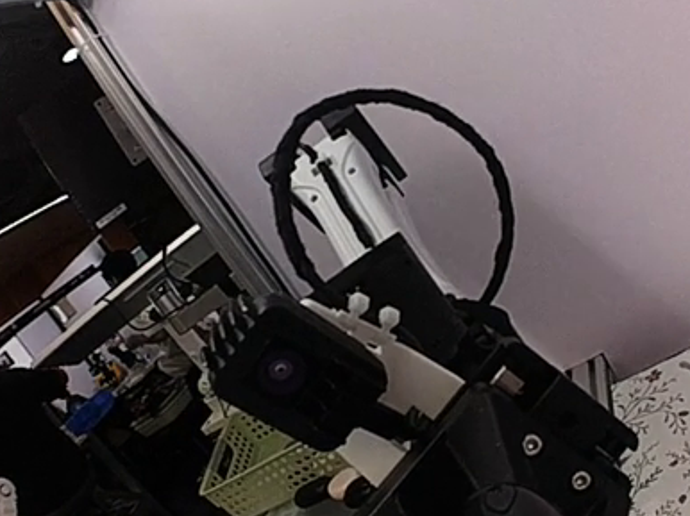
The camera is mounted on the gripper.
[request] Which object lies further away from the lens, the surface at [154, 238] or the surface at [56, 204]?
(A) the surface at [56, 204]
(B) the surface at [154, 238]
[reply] (A) the surface at [56, 204]
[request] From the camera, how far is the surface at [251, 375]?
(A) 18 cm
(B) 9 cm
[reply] (A) 18 cm
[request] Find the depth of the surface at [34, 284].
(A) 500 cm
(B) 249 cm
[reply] (A) 500 cm
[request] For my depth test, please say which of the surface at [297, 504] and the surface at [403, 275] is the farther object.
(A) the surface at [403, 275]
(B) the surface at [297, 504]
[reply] (B) the surface at [297, 504]
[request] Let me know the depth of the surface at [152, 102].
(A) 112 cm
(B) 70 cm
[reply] (B) 70 cm
